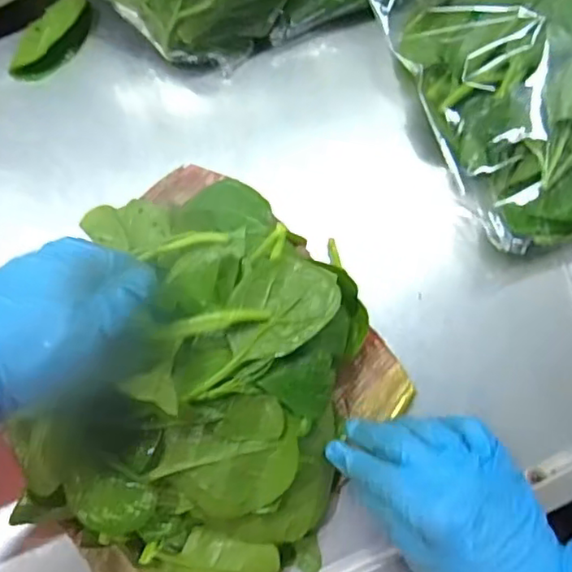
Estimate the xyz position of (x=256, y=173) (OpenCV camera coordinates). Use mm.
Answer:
(-26, -97, 526)

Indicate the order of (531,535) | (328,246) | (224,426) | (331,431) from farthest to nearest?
(328,246) → (331,431) → (224,426) → (531,535)

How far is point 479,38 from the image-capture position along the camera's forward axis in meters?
0.48

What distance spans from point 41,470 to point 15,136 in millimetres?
291

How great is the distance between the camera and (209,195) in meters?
0.50

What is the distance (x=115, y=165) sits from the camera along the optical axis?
1.700 feet

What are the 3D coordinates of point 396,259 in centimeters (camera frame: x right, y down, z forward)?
(9.0, -2.1, 49.9)

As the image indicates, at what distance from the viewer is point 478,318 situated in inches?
19.10

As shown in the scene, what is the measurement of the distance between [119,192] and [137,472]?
0.24 m

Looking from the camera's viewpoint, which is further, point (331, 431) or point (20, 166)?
point (20, 166)

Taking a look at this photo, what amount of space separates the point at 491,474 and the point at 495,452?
1.6 centimetres

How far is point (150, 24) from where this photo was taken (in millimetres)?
499

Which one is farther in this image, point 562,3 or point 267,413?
point 562,3

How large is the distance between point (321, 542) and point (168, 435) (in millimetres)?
149

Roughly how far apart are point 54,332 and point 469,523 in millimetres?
230

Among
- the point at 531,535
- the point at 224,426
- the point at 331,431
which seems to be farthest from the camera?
the point at 331,431

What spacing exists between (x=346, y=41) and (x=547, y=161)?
8.62 inches

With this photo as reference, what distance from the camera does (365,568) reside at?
41.8cm

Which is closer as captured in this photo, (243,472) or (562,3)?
(243,472)

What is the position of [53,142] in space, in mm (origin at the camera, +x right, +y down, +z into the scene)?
(-200, -123, 523)

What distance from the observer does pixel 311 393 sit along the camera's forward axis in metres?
0.39

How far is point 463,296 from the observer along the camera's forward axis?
488mm

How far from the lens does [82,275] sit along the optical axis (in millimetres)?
296
